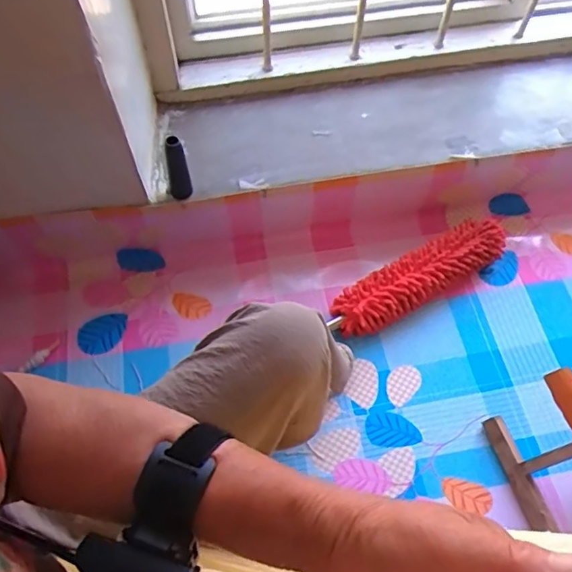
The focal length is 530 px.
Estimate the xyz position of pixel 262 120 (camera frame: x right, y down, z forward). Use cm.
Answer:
(-4.3, -29.7, 94.9)

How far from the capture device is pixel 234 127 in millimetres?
943

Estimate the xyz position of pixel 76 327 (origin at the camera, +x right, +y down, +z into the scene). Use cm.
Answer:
(-36.9, 7.3, 94.1)

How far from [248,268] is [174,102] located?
1.103 ft

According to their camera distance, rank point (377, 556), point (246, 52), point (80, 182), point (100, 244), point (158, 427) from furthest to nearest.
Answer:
point (246, 52), point (100, 244), point (80, 182), point (158, 427), point (377, 556)

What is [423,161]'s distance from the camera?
0.909 m

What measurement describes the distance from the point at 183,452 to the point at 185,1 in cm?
81.7

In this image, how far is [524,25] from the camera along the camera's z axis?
3.177 feet

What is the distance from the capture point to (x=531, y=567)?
0.218 m

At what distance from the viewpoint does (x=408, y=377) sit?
0.886m

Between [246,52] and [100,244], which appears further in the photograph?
[246,52]

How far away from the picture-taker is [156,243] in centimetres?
95.2

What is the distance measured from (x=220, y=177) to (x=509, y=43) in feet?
1.988

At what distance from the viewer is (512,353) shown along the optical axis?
89.5 cm

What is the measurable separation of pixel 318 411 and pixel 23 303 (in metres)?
0.645

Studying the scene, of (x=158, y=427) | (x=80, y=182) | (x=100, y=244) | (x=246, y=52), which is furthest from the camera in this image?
(x=246, y=52)

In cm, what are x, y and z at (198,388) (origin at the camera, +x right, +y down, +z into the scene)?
(-7.4, 8.6, 45.0)

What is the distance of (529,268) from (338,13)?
60.5 centimetres

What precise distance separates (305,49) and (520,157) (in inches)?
17.47

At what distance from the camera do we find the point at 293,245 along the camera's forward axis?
3.305 ft

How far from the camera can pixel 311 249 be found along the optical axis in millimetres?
1016

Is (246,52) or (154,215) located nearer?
(154,215)
